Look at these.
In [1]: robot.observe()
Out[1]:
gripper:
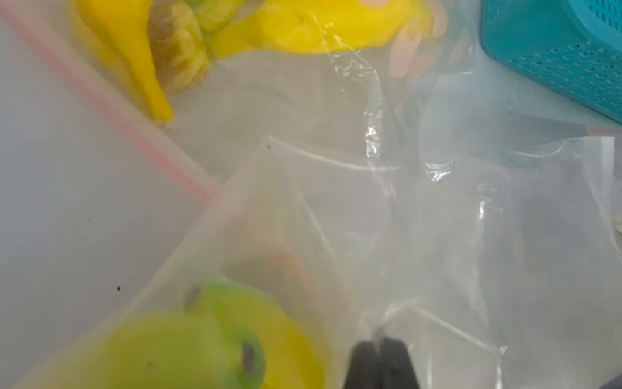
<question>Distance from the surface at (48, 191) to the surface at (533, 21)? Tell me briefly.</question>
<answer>About 26.0 centimeters apart.</answer>
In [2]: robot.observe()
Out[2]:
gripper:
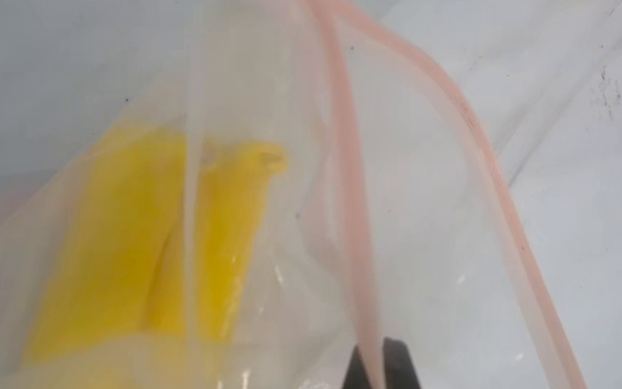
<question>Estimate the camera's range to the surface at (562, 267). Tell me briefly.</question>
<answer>Close to 29.4 centimeters.</answer>
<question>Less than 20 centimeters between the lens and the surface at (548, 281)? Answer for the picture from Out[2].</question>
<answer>no</answer>
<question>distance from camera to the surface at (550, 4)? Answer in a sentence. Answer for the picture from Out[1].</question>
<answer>I'd say 23.8 centimeters.</answer>
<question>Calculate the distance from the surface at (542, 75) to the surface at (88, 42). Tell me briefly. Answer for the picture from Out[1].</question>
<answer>Roughly 28.2 centimeters in a straight line.</answer>
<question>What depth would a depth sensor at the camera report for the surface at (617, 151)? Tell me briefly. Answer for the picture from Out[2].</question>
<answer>Around 31.9 centimeters.</answer>
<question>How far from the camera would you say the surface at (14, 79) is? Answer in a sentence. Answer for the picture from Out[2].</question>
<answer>I'd estimate 20.1 centimeters.</answer>
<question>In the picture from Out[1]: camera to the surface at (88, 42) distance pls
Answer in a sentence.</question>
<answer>Its depth is about 20.9 centimeters.</answer>
